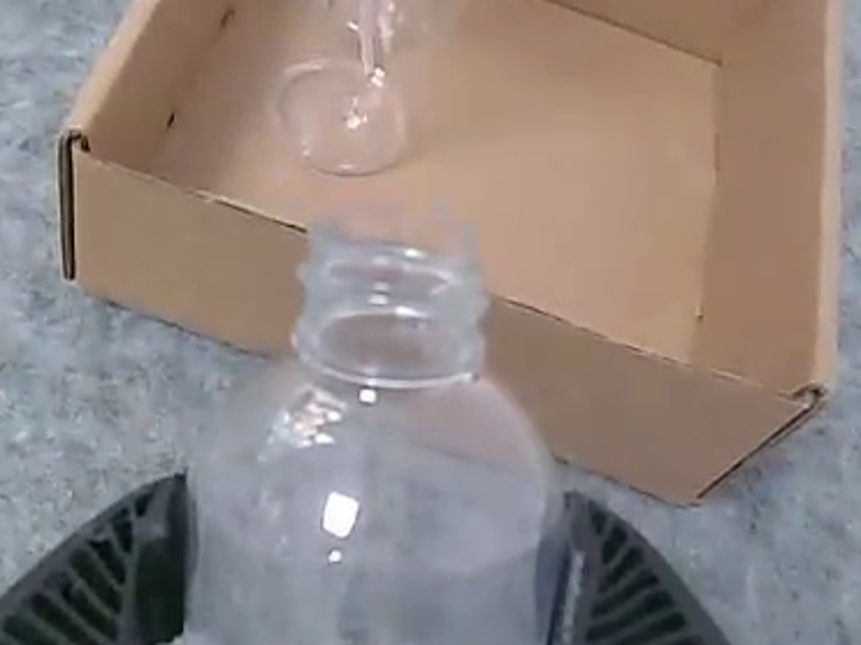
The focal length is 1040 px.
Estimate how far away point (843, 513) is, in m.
0.25
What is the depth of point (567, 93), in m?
0.31
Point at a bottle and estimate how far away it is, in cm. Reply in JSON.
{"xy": [370, 583], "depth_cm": 12.1}
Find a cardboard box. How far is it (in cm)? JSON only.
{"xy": [634, 131], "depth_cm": 30.5}
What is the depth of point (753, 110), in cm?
28.8
